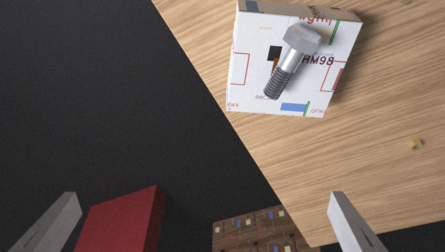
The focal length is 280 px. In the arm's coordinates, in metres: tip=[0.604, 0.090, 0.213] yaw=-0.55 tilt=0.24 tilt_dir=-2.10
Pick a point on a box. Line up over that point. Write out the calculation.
Box: pixel (268, 47)
Where the gripper would land: (215, 6)
Gap right in the image ≈ 0.056 m
Gap up in the image ≈ -0.029 m
Image right, in the arm's axes = (cos(yaw), sin(yaw)) = (cos(-0.55), sin(-0.55)) = (0.853, -0.523)
Image up, in the arm's axes = (-sin(yaw), cos(yaw)) = (0.523, 0.853)
Move = gap right × image right + gap up × image up = 0.056 × (0.853, -0.523) + (-0.029) × (0.523, 0.853) = (0.033, -0.054) m
Target = tip + move = (0.604, 0.090) + (0.033, -0.054) = (0.637, 0.036) m
Distance to move = √(0.033² + (-0.054)²) = 0.063 m
Lined up before moving (within 0.02 m)? 0.063 ≥ 0.02, so no
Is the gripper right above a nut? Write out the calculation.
Nut: pixel (415, 144)
Where the gripper would land: (215, 6)
Gap right in the image ≈ 0.297 m
Gap up in the image ≈ -0.205 m
Image right, in the arm's axes = (cos(yaw), sin(yaw)) = (cos(-0.55), sin(-0.55)) = (0.853, -0.523)
Image up, in the arm's axes = (-sin(yaw), cos(yaw)) = (0.523, 0.853)
Move = gap right × image right + gap up × image up = 0.297 × (0.853, -0.523) + (-0.205) × (0.523, 0.853) = (0.146, -0.330) m
Target = tip + move = (0.604, 0.090) + (0.146, -0.330) = (0.750, -0.240) m
Distance to move = √(0.146² + (-0.330)²) = 0.361 m
Lined up (within 0.02 m)? 0.361 ≥ 0.02, so no
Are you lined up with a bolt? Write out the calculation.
Bolt: pixel (291, 57)
Where the gripper would land: (215, 6)
Gap right in the image ≈ 0.075 m
Gap up in the image ≈ -0.028 m
Image right, in the arm's axes = (cos(yaw), sin(yaw)) = (cos(-0.55), sin(-0.55)) = (0.853, -0.523)
Image up, in the arm's axes = (-sin(yaw), cos(yaw)) = (0.523, 0.853)
Move = gap right × image right + gap up × image up = 0.075 × (0.853, -0.523) + (-0.028) × (0.523, 0.853) = (0.049, -0.063) m
Target = tip + move = (0.604, 0.090) + (0.049, -0.063) = (0.653, 0.027) m
Distance to move = √(0.049² + (-0.063)²) = 0.080 m
Lined up (within 0.02 m)? 0.080 ≥ 0.02, so no
